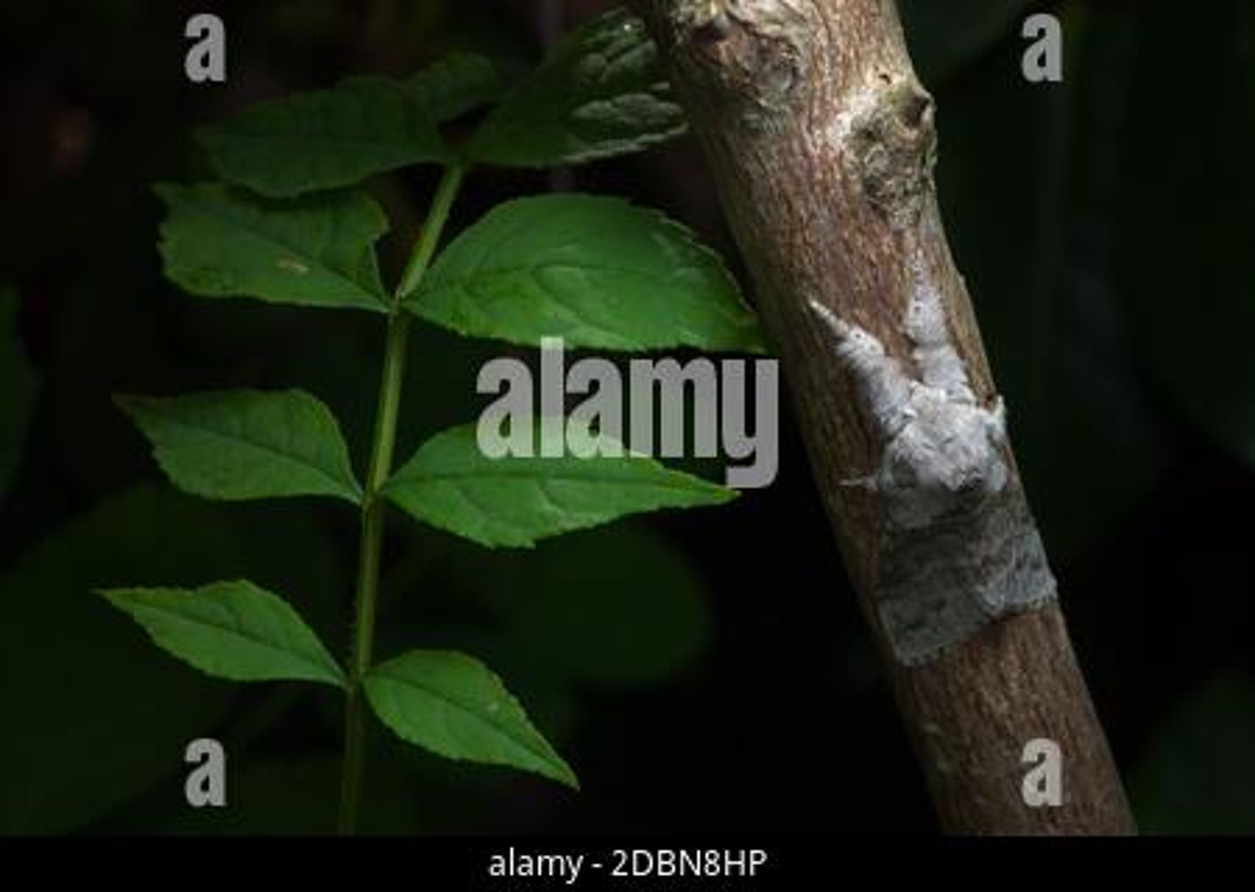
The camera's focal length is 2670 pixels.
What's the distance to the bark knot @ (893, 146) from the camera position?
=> Looks like 0.272 metres.
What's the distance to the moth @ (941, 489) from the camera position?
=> Looks like 0.275 metres.
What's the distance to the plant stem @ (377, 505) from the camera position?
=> Looks like 0.301 metres.
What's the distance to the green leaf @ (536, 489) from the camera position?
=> Looks like 0.288 metres.
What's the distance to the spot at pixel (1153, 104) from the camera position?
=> Looks like 0.433 metres.
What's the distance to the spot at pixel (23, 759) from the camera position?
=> Looks like 0.330 metres.
